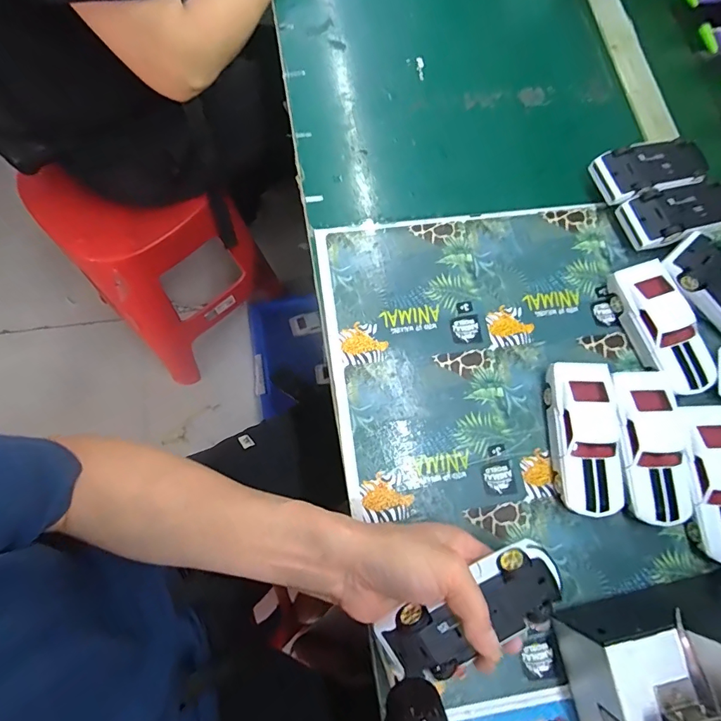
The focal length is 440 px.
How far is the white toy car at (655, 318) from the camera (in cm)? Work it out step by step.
Edge pixels: (631, 266), (695, 394)
Actual span ≈ 13.5 cm
Span in the image = √((695 - 631)² + (394 - 266)²) = 143 px
Distance = focal length × actual span / span in the image = 440 × 13.5 / 143 = 41.5 cm
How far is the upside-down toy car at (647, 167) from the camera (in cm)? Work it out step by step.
Edge pixels: (594, 183), (702, 153)
Actual span ≈ 11.9 cm
Span in the image = √((702 - 594)² + (183 - 153)²) = 112 px
Distance = focal length × actual span / span in the image = 440 × 11.9 / 112 = 46.8 cm
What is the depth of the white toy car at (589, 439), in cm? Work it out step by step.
Edge pixels: (577, 363), (594, 518)
Actual span ≈ 13.6 cm
Span in the image = √((594 - 577)² + (518 - 363)²) = 156 px
Distance = focal length × actual span / span in the image = 440 × 13.6 / 156 = 38.4 cm
